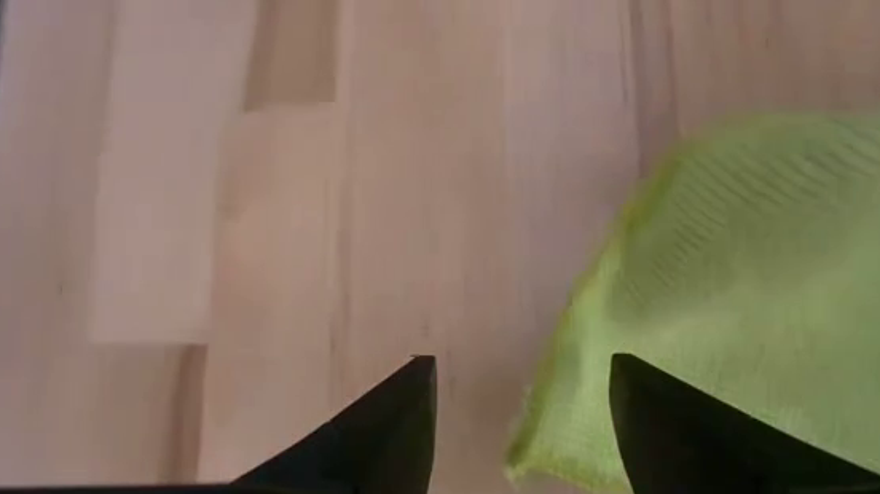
Operator: What is the vertical displacement of the cloth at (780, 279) from the gripper axis in the gripper's own frame, in cm? Leave out the unit. Count up as positive.
Robot: 1.6
Operator: For the next grasp on the cloth, shift left or shift right?
Robot: right
Operator: Would the hand remain short of the cloth following a 4 centimeters forward move along its axis?
Robot: no
